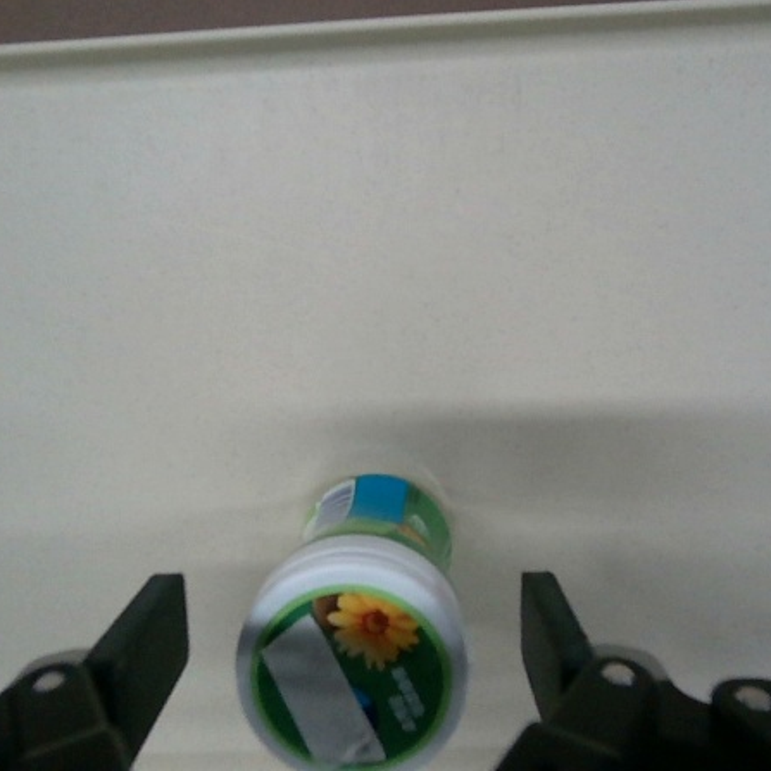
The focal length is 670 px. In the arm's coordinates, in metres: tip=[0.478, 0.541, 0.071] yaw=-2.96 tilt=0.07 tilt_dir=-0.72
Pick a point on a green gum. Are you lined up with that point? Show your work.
Green gum: pixel (354, 644)
Spot straight below the gripper: (356, 586)
Offset right in the picture: about 0.000 m
Offset up in the picture: about -0.011 m
Picture right, in the arm's axes = (cos(yaw), sin(yaw)) = (cos(-2.96), sin(-2.96)) = (-0.984, -0.181)
Picture up, in the arm's axes = (-sin(yaw), cos(yaw)) = (0.181, -0.984)
Move = offset right * picture right + offset up * picture up = 0.000 * (-0.984, -0.181) + (-0.011) * (0.181, -0.984) = (-0.002, 0.011) m
Goal = tip + move = (0.478, 0.541) + (-0.002, 0.011) = (0.476, 0.552) m
Length of the move = sqrt((-0.002)^2 + 0.011^2) = 0.011 m
Lined up (within 0.02 m)? 0.011 < 0.02, so yes
